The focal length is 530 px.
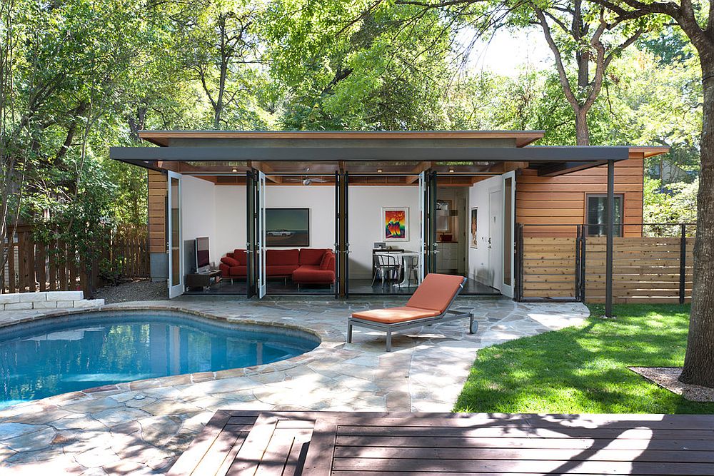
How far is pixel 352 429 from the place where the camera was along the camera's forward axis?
9.70ft

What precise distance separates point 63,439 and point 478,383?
139 inches

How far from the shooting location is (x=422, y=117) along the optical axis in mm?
19219

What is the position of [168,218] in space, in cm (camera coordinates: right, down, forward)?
(-391, -41, 1102)

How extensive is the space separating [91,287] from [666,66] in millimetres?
26112

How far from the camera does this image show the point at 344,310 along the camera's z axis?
31.6 ft

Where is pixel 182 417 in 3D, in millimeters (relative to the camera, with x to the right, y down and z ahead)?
(-1411, 1454, 4297)

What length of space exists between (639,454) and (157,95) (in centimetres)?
1937

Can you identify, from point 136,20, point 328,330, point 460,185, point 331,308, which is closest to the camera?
point 328,330

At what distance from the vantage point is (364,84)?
15.4 m

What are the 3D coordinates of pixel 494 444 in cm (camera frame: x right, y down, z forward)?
(73, 109, 282)

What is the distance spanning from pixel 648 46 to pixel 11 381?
98.3 ft

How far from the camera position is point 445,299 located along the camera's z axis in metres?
7.54

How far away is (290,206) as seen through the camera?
15.1 metres

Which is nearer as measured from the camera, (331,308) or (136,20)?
(331,308)

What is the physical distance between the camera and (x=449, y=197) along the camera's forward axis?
15453mm

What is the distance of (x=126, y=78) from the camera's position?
12453 millimetres

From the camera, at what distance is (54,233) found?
10719 millimetres

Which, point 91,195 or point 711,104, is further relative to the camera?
point 91,195

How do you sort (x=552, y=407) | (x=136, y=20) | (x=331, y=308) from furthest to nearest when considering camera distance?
(x=136, y=20) > (x=331, y=308) > (x=552, y=407)

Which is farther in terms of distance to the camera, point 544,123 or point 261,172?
point 544,123

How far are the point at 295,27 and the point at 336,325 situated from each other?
4996mm

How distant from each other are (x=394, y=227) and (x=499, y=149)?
6484mm
